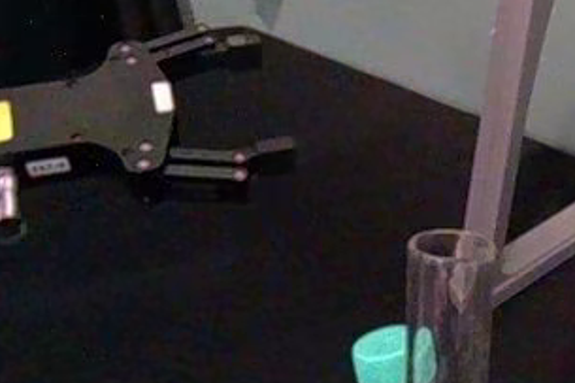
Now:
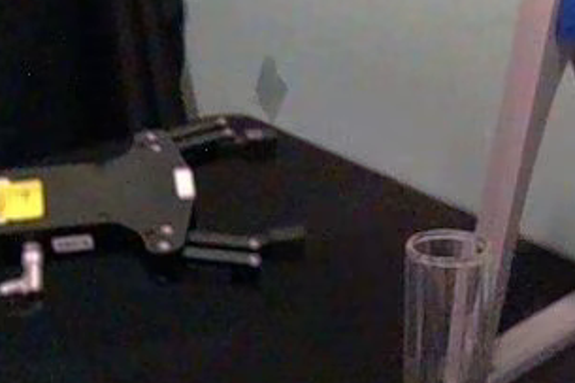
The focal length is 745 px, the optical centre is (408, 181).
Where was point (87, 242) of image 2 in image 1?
[63, 164]
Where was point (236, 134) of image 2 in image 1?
[217, 42]
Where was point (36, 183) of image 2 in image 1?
[4, 105]
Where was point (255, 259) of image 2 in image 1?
[241, 173]
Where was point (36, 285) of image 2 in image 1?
[11, 212]
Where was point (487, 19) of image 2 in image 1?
out of view
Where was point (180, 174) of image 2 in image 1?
[157, 88]
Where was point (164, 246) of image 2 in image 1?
[144, 164]
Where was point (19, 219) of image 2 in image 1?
out of view
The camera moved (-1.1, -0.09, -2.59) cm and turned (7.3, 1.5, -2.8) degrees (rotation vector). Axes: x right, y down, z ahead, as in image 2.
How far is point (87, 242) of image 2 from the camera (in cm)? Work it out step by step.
Match in image 1: (63, 164)
Lens distortion: small
Without the rotation = (63, 164) rotated by (-7.3, -1.5, 2.8) degrees = (37, 242)
Shift in x = 37 - 87 = -50 px
Pixels from centre = 37 - 408 = -371 px
Depth = (focal length × move right - pixels from centre × move ahead) / shift = (745 × (-1.1) - (-371) × (-2.59)) / (-50) = (-819.5 - 960.89) / (-50) = -1780.39 / (-50) = 35.6 cm
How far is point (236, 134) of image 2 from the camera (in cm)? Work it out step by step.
Match in image 1: (217, 42)
Lens distortion: small
Without the rotation = (217, 42) rotated by (-7.3, -1.5, 2.8) degrees = (204, 128)
Shift in x = 204 - 236 = -32 px
Pixels from centre = 204 - 408 = -204 px
Depth = (focal length × move right - pixels from centre × move ahead) / shift = (745 × (-1.1) - (-204) × (-2.59)) / (-32) = (-819.5 - 528.36) / (-32) = -1347.86 / (-32) = 42.1 cm
